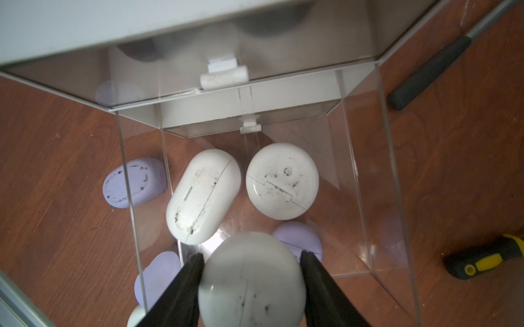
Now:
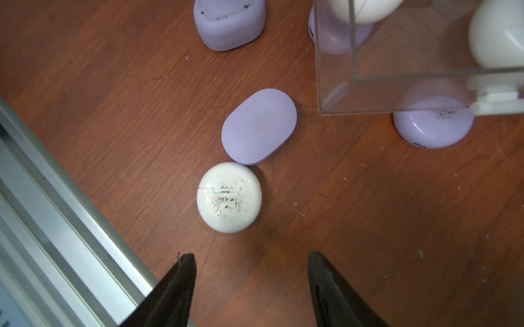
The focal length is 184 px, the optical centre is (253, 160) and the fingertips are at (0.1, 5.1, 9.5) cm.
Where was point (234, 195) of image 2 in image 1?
out of view
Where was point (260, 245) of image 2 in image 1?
out of view
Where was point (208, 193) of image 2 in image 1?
out of view
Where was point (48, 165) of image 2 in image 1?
[25, 305]
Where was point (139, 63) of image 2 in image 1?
[78, 217]
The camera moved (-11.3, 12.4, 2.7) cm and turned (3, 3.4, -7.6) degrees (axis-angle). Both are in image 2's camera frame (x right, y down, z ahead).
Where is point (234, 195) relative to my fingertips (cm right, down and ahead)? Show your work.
Match in image 1: out of view, so can't triangulate
Estimated depth ≈ 13.0 cm
Right of the camera ≈ -1.4 cm
Down from the camera ≈ 2.3 cm
From the fingertips = (right, down, depth) − fingertips = (-1.4, 2.3, 13.0) − (0.1, 5.1, 9.5) = (-1.5, -2.8, 3.5) cm
Is that point where the fingertips would close? no
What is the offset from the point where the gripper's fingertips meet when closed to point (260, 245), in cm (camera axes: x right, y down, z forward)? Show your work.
Match in image 1: out of view, so can't triangulate
Estimated depth ≈ 14.5 cm
Right of the camera ≈ 0.5 cm
Down from the camera ≈ 6.2 cm
From the fingertips = (right, down, depth) − fingertips = (0.5, 6.2, 14.5) − (0.1, 5.1, 9.5) = (0.4, 1.1, 5.0) cm
Is that point where the fingertips would close? no
